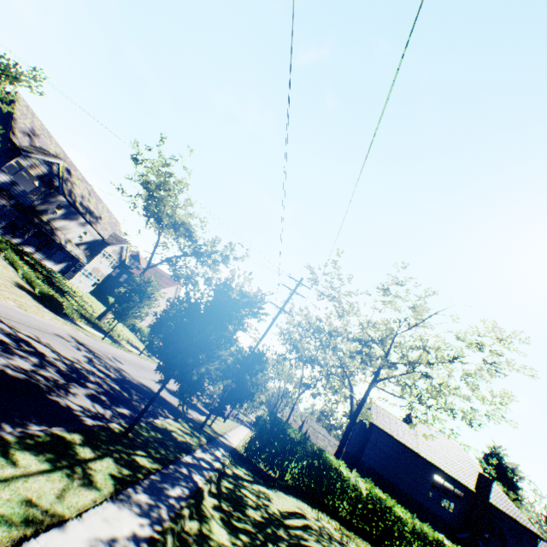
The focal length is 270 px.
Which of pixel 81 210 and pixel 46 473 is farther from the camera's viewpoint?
pixel 81 210

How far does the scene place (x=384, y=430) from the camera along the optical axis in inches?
1048

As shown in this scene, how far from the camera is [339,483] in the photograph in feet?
56.6

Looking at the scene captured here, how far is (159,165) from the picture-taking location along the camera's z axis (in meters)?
30.2

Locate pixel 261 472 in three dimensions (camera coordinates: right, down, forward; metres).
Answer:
(-0.72, 12.42, 17.09)

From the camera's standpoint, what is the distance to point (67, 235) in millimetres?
33094

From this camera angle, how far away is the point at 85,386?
33.2 feet

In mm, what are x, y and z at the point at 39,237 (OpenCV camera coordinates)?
(-25961, -4034, 30375)

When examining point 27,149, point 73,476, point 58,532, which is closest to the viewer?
point 58,532

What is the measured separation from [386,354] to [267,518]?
475 inches

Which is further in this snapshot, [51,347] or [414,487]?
[414,487]

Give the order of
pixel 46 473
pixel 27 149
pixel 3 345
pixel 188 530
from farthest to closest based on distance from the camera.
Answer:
1. pixel 27 149
2. pixel 3 345
3. pixel 188 530
4. pixel 46 473

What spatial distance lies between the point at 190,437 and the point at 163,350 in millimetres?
7799

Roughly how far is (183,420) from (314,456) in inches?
343

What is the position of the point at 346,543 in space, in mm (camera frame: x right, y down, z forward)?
(3221, 11885, 12055)

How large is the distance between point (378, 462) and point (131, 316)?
25.8 meters

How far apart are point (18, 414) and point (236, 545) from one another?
6.14m

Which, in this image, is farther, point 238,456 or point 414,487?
point 414,487

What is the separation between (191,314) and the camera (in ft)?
29.2

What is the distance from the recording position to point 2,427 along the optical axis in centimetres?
528

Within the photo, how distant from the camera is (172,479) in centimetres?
778

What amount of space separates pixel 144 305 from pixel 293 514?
58.6ft

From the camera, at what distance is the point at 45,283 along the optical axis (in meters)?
23.4
